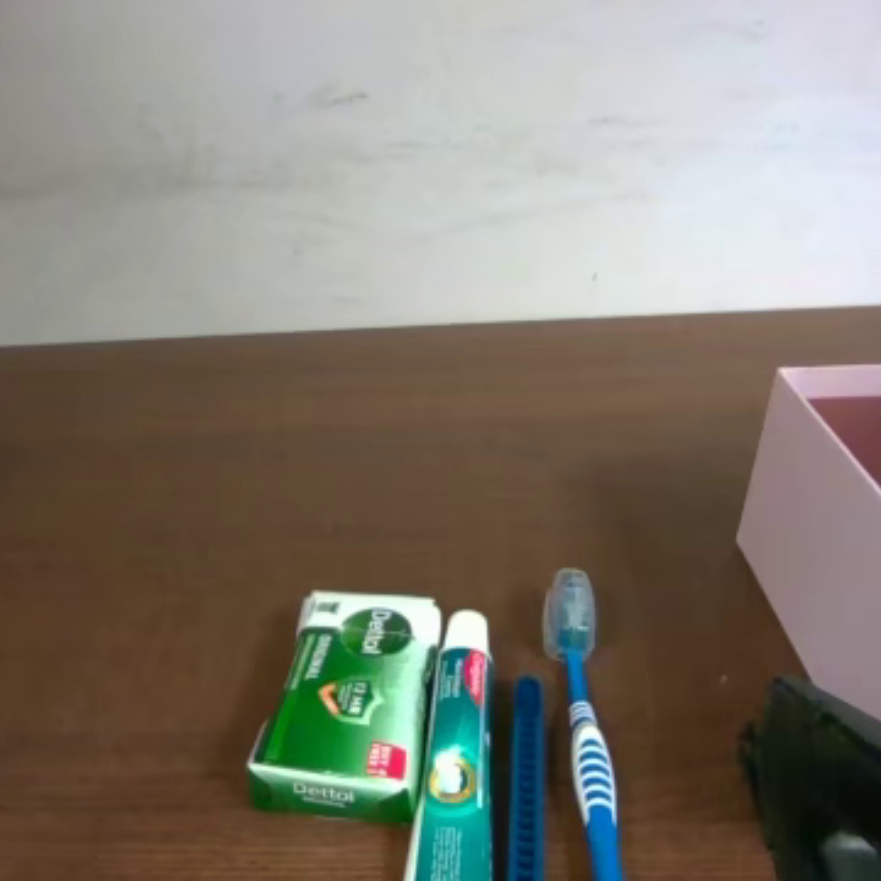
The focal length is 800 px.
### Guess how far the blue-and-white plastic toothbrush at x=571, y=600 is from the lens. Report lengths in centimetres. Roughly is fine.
33

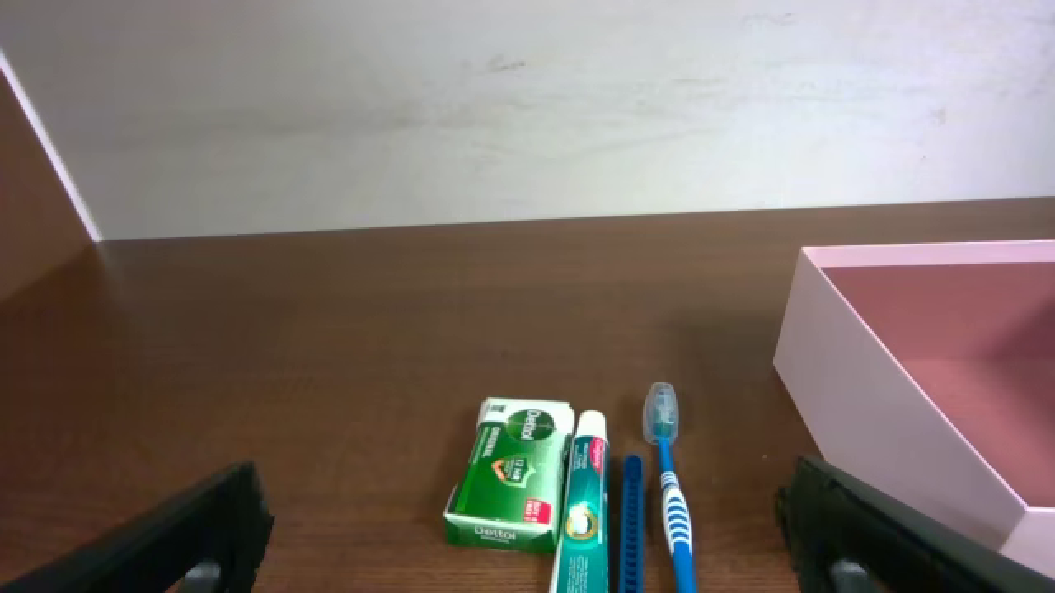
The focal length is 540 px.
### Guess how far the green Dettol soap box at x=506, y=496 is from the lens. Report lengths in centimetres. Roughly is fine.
27

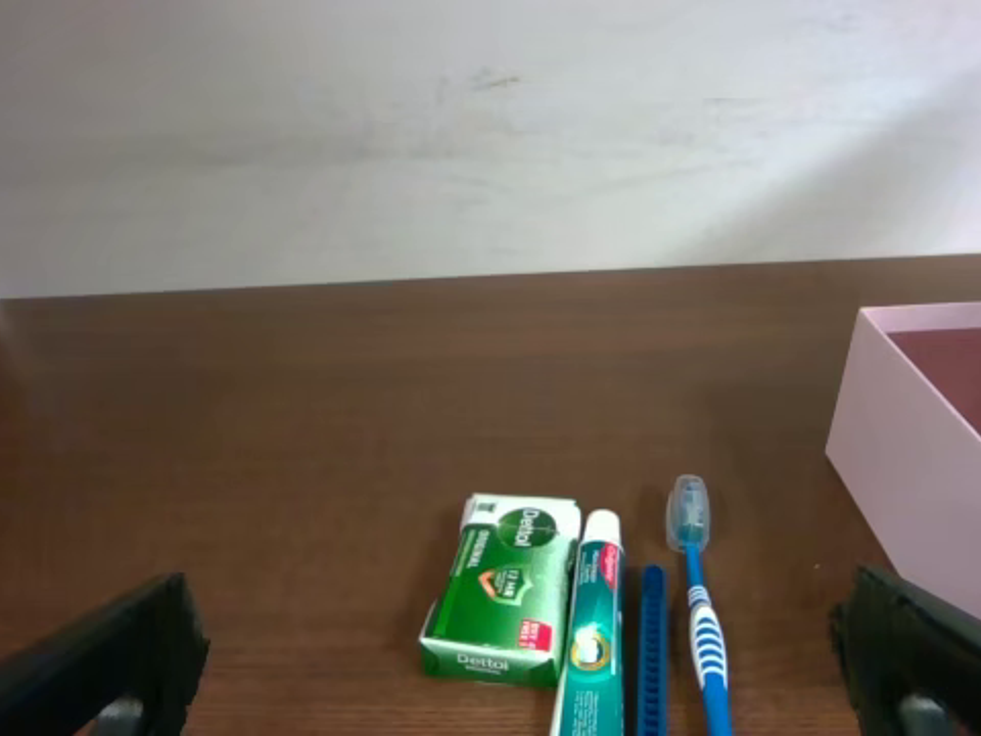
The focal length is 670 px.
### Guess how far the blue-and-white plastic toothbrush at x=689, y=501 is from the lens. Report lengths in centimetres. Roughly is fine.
33

